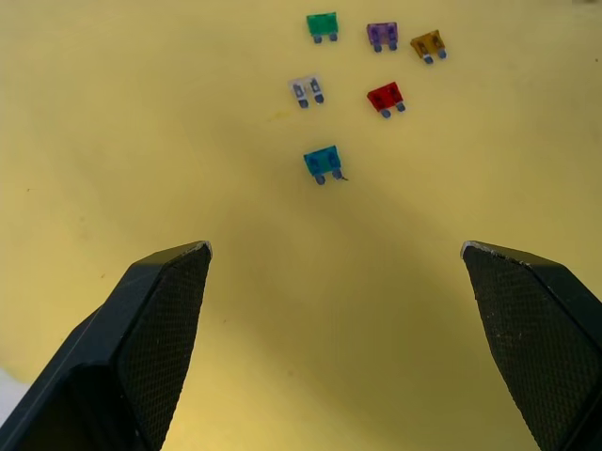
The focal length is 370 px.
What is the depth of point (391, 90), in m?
0.214
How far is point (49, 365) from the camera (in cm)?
5.6
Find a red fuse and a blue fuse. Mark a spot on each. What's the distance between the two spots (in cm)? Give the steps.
Red fuse: at (386, 98), depth ≈ 21.1 cm
Blue fuse: at (323, 162), depth ≈ 19.7 cm
Gap across the image ≈ 5.4 cm
Depth gap = 21.1 - 19.7 = 1.4 cm
Straight-line distance = sqrt(gap across the image^2 + depth gap^2) = sqrt(5.4^2 + 1.4^2) = 5.6 cm
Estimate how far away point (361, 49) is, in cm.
23.1
